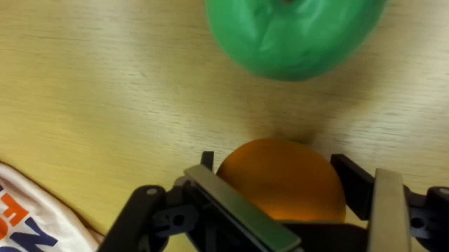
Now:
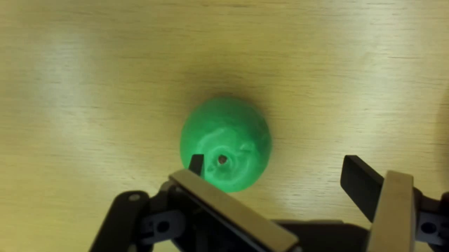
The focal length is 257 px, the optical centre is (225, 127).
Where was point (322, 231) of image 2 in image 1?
on the gripper
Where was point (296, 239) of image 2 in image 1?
on the gripper
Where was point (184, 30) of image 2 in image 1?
out of view
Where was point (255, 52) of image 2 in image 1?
out of view
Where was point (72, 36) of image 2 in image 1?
out of view
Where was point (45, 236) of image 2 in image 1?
[50, 147]
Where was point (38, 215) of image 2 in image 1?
[37, 120]
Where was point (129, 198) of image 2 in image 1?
on the gripper
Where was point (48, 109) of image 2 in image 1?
out of view
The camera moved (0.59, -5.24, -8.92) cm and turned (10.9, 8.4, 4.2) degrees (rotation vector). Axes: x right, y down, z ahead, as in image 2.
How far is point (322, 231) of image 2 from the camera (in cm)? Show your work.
In image 1: it moves with the camera, so can't triangulate
Depth by eye: about 9.0 cm
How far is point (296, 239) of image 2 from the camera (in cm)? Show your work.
In image 1: it moves with the camera, so can't triangulate
Depth by eye: about 7.4 cm
